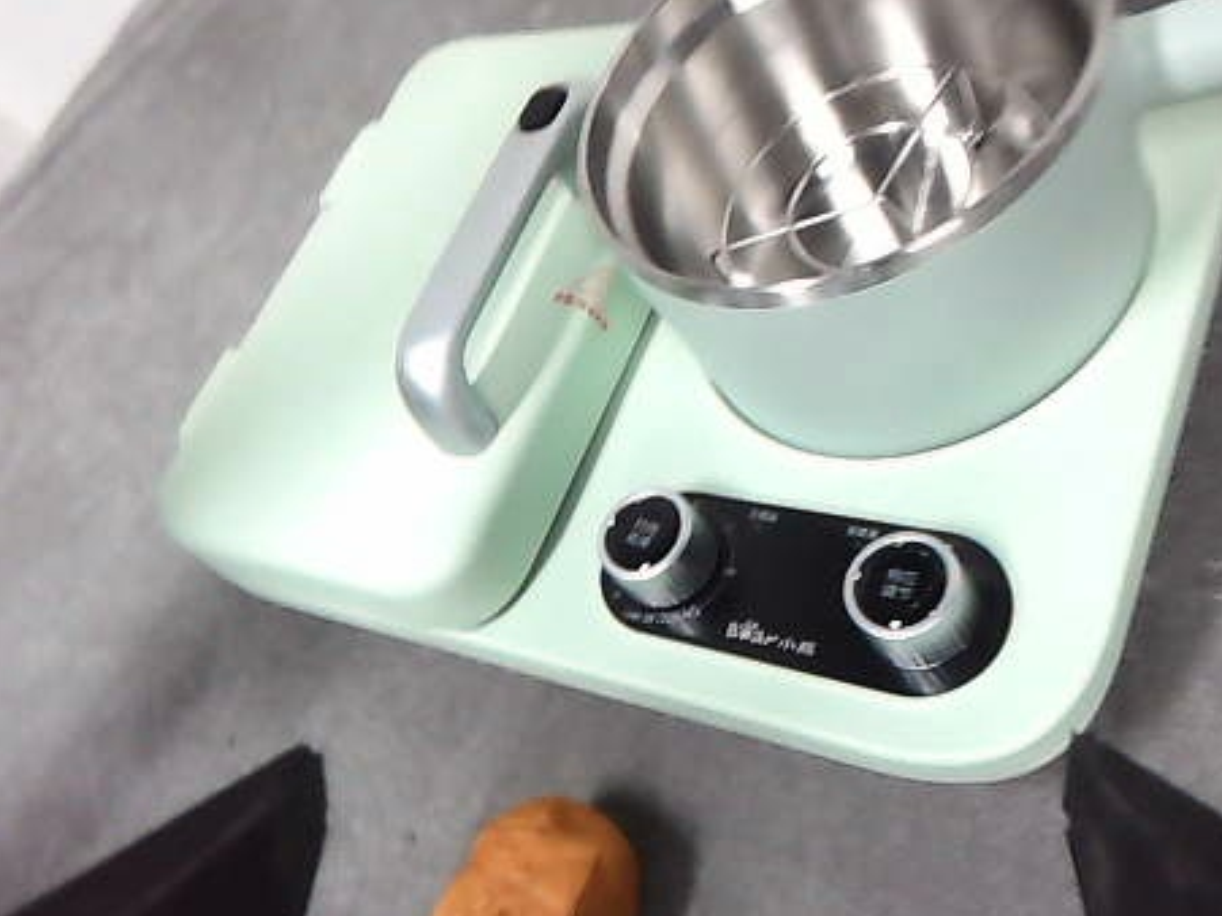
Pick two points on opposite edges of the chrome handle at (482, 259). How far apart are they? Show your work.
Actual size ≈ 12.1 cm
Edges: (433, 439), (524, 108)
Size in pixels = √((524 − 433)² + (439 − 108)²) = 343 px
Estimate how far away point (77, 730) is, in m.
0.551
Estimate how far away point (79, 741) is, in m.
0.546
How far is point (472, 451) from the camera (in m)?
0.401
